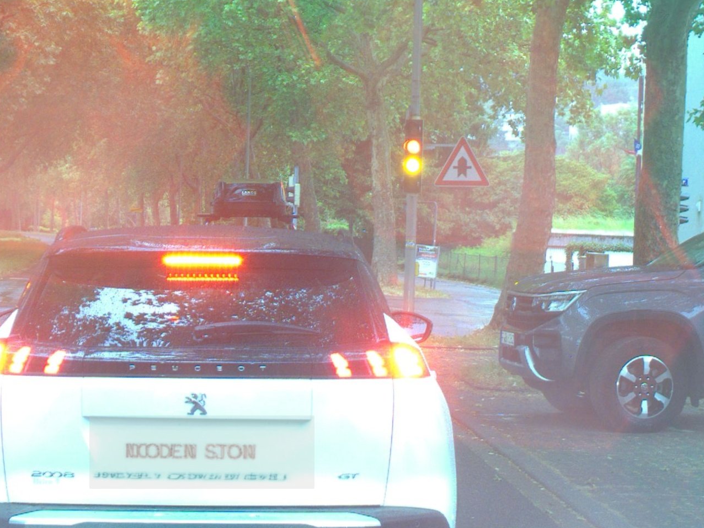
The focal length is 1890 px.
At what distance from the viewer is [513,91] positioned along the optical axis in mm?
46685

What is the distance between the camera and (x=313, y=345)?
6044 mm

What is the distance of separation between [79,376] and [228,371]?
0.47 meters

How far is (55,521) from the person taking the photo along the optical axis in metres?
6.03

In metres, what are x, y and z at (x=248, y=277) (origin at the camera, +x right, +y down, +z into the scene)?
(-0.34, 0.04, 6.24)

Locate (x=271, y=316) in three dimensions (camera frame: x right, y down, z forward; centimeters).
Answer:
(-26, 17, 599)

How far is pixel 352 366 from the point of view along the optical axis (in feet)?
19.7

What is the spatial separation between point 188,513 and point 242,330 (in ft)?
1.96

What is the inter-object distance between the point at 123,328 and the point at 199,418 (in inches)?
14.9

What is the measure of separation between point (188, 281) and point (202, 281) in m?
0.04

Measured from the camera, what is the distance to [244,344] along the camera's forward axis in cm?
601

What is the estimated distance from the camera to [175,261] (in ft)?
19.6

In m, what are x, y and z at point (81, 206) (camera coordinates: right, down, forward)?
(-0.86, -0.18, 5.98)

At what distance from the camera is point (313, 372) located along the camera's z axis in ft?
19.9

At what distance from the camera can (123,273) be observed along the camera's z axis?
6023mm

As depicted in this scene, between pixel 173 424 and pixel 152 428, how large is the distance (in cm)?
7

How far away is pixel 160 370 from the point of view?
19.6ft

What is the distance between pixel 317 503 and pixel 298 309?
611mm
